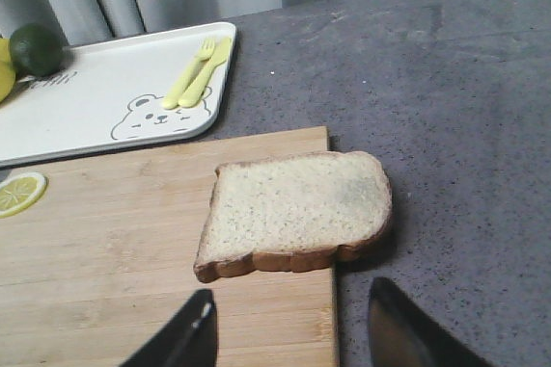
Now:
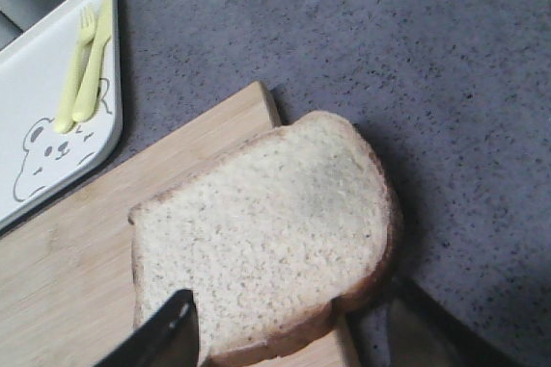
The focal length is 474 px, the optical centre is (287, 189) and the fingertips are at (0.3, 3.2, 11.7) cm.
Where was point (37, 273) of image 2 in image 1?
[125, 184]
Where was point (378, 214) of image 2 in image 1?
[381, 213]
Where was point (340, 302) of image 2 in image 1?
[342, 250]
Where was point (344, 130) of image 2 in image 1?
[376, 167]
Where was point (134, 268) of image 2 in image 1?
[213, 196]
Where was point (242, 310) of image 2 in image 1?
[281, 236]
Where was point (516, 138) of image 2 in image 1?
[471, 212]
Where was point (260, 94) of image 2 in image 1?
[324, 134]
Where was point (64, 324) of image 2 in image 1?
[140, 218]
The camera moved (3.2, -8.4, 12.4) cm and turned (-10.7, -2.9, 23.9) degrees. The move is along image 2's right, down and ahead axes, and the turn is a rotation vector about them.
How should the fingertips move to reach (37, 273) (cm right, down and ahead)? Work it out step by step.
Same point in image 1: (125, 184)
Lens distortion: small
Corrected for the turn = (125, 184) rotated by (10.7, 2.9, -23.9) degrees = (143, 159)
Parallax in y = 159 - 273 = -114 px
Pixels from centre = 159 - 189 = -30 px
Depth = (focal length · move down - pixels from centre · move ahead) / parallax = (474 · (-8.4) - (-30) · 12.4) / (-114) = (-3981.6 - (-372)) / (-114) = -3609.6 / (-114) = 31.7 cm
Right of the camera ≈ -16.6 cm
Down from the camera ≈ 5.5 cm
From the fingertips = (right, down, depth) - fingertips = (-16.6, 5.5, 31.7) - (0.3, 3.2, 11.7) = (-16.9, 2.3, 20.0) cm
Between the fingers? no
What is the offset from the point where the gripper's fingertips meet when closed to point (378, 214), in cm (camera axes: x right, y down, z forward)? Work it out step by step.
Same point in image 1: (381, 213)
Lens distortion: small
Corrected for the turn = (381, 213) rotated by (10.7, 2.9, -23.9) degrees = (390, 80)
Parallax in y = 80 - 214 = -134 px
Pixels from centre = 80 - 189 = -109 px
Depth = (focal length · move down - pixels from centre · move ahead) / parallax = (474 · (-8.4) - (-109) · 12.4) / (-134) = (-3981.6 - (-1351.6)) / (-134) = -2630 / (-134) = 19.6 cm
Right of the camera = (x - centre x) · depth / focal length = (378 - 287) · 19.6 / 474 = 3.8 cm
Down from the camera = (y - centre y) · depth / focal length = (214 - 189) · 19.6 / 474 = 1.0 cm
From the fingertips = (right, down, depth) - fingertips = (3.8, 1.0, 19.6) - (0.3, 3.2, 11.7) = (3.5, -2.2, 7.9) cm
Between the fingers? no
